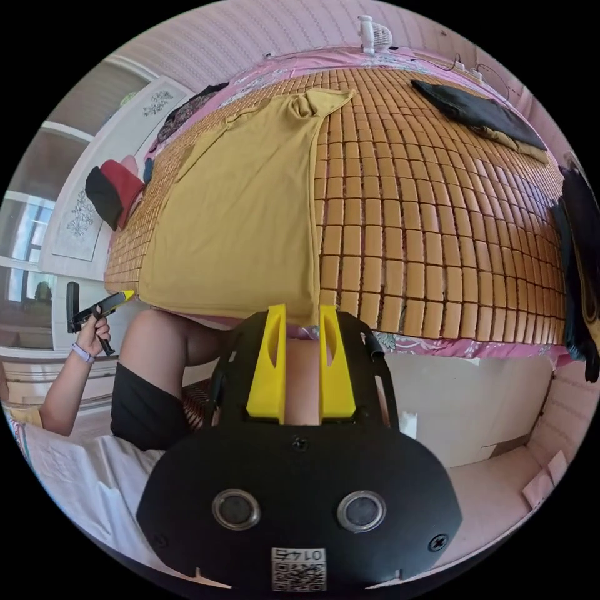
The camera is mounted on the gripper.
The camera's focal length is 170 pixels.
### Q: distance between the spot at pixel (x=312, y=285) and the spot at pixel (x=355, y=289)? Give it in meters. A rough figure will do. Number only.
0.05

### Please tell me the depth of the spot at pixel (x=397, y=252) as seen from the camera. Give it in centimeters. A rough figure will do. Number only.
19

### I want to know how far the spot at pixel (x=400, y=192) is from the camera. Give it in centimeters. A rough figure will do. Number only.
19

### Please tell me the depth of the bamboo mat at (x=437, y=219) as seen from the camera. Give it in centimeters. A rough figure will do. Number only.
17

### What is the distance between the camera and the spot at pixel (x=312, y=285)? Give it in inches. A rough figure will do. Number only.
8

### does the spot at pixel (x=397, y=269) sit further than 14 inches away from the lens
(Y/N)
N

